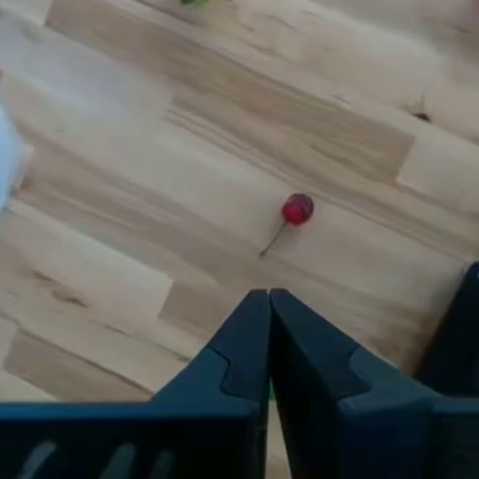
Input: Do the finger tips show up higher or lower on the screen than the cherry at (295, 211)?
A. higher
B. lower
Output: B
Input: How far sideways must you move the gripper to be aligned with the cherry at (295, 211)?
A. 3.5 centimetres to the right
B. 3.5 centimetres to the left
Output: A
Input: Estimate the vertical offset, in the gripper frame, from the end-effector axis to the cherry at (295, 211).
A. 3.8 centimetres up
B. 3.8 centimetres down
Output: B
